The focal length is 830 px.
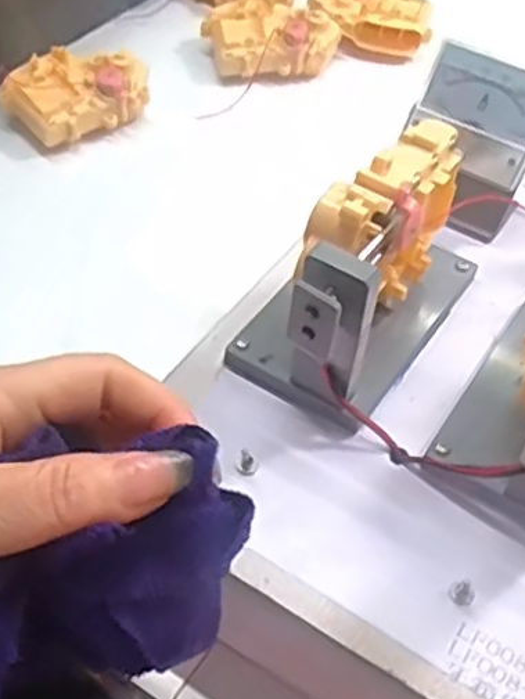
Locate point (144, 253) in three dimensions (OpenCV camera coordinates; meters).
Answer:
(-0.094, -0.076, 0.661)

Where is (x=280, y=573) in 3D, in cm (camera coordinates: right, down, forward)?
(0.7, 8.3, 30.2)

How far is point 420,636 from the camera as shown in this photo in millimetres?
293

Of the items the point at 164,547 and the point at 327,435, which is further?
the point at 327,435

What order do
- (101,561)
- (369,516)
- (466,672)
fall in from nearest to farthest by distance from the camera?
1. (101,561)
2. (466,672)
3. (369,516)

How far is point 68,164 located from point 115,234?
0.232 ft

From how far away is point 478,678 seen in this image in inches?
11.22

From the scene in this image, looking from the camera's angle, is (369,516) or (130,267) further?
(130,267)

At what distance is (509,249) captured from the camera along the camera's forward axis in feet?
1.41

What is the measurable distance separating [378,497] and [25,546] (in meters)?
0.16

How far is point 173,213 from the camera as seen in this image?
65.3 centimetres

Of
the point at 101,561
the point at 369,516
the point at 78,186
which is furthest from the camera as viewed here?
the point at 78,186

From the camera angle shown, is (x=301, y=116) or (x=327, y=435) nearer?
(x=327, y=435)

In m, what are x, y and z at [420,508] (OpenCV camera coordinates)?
(0.063, 0.064, 0.330)

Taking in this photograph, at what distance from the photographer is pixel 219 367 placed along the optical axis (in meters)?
0.37

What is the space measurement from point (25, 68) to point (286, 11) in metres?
0.21

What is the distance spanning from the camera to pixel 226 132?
24.96 inches

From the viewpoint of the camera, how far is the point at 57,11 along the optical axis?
621mm

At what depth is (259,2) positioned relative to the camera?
0.66 meters

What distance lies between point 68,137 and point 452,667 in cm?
42.7

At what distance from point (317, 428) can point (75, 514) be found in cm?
15.6

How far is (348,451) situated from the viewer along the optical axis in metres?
0.35

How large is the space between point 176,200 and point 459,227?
0.898 ft
